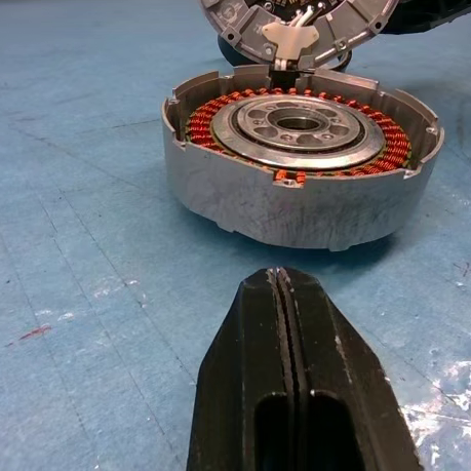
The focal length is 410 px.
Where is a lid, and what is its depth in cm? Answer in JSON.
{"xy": [286, 24], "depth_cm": 16.6}
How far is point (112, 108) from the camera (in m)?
0.21
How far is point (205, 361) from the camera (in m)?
0.07
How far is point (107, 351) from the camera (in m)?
0.10
